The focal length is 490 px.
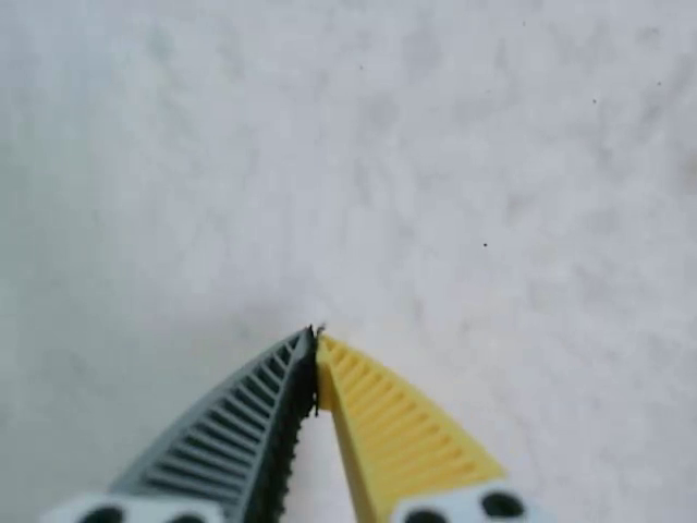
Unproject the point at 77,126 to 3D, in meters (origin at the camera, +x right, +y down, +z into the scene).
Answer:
(-0.096, -0.048, 0.174)

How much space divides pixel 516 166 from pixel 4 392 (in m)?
0.178

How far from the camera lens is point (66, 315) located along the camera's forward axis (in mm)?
159

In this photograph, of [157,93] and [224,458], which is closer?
[224,458]

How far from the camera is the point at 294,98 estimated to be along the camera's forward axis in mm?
171

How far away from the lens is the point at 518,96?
0.167 m

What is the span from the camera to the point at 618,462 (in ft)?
0.464

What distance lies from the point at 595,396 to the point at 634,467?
0.022 meters

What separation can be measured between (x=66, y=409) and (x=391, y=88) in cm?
14.7

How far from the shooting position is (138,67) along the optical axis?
0.177 m

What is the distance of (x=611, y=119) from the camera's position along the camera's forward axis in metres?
0.164

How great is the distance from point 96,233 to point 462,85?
0.437 feet

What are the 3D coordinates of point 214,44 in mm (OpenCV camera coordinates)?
(-49, -79, 178)

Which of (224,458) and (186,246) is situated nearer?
(224,458)

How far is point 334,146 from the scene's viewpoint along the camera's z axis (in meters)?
0.167

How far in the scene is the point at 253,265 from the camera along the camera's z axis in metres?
0.159

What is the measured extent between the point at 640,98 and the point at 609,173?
30mm

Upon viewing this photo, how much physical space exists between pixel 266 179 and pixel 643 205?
12.2cm

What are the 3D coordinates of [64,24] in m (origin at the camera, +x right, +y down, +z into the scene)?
(-0.107, -0.089, 0.183)

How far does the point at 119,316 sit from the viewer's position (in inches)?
6.20

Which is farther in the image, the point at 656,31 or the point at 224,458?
the point at 656,31
